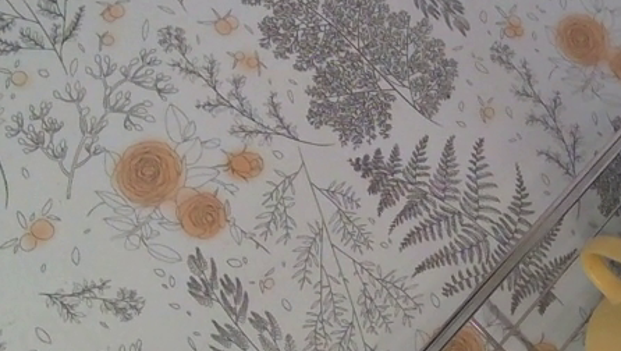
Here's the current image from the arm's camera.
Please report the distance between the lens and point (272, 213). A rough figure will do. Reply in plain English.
Point (272, 213) appears at a camera distance of 37 cm.
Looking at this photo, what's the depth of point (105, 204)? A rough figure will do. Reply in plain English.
From the lens, point (105, 204) is about 37 cm away.
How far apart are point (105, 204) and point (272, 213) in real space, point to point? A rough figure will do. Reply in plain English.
The segment joining point (105, 204) and point (272, 213) has a length of 10 cm.
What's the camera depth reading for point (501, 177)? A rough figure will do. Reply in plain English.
Point (501, 177) is at a depth of 38 cm.
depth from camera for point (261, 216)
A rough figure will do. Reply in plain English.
The distance from the camera to point (261, 216) is 37 cm.
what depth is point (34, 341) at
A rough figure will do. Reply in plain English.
In camera coordinates, point (34, 341) has a depth of 35 cm.
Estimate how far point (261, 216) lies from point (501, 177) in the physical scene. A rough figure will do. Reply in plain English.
The direct distance between point (501, 177) and point (261, 216) works out to 16 cm.
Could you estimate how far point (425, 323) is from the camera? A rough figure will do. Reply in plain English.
Point (425, 323) sits 36 cm from the camera.
